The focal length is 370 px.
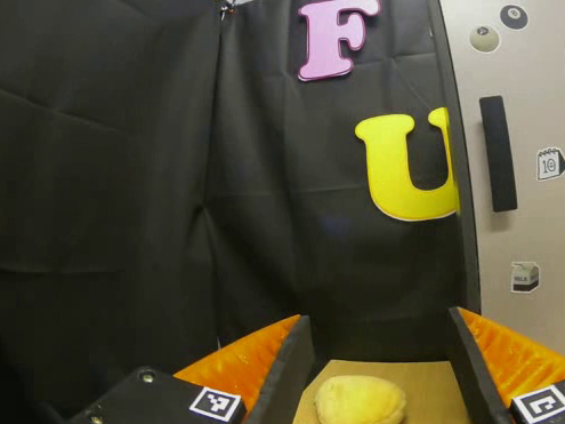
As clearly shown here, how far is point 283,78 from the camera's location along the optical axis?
1.020 metres

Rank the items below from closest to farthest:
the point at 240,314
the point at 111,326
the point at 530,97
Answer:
the point at 530,97 → the point at 111,326 → the point at 240,314

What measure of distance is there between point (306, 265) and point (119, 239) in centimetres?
49.2

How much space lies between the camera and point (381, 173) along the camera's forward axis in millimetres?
874

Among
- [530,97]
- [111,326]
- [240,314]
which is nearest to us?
[530,97]

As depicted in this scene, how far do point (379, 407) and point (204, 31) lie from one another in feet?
4.549

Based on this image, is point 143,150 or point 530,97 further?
point 143,150

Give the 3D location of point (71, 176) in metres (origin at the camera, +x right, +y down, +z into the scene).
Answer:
(-0.504, -0.059, 0.745)

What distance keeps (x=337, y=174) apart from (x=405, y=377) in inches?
24.86

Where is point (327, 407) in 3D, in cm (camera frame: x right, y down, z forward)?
(4.8, 40.8, 56.8)

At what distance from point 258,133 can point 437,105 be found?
0.520 meters

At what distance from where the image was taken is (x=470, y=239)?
427 mm

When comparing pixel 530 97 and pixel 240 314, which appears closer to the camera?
pixel 530 97

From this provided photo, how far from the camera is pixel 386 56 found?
90.4 centimetres

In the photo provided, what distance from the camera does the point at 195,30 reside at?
1.149m

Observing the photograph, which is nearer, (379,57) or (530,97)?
(530,97)

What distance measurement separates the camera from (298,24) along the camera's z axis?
1014mm

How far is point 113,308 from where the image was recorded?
79.1 cm

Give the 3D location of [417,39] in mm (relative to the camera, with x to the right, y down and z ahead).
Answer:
(370, -555, 869)

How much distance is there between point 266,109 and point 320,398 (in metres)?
0.873

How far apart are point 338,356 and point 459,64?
893 mm

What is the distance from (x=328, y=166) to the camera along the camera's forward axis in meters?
0.942

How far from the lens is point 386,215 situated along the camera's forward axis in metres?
0.873
